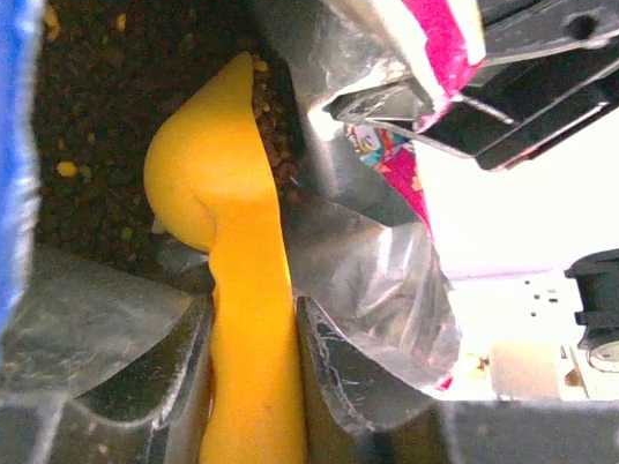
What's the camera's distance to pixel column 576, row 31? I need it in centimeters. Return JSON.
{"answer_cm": 17}
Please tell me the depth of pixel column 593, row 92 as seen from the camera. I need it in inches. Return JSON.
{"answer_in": 8}
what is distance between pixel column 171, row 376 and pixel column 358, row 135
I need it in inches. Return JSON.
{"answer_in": 5}
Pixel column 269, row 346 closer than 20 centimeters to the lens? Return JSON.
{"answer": true}
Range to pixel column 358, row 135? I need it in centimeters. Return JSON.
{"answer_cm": 19}
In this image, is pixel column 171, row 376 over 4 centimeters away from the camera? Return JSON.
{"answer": true}
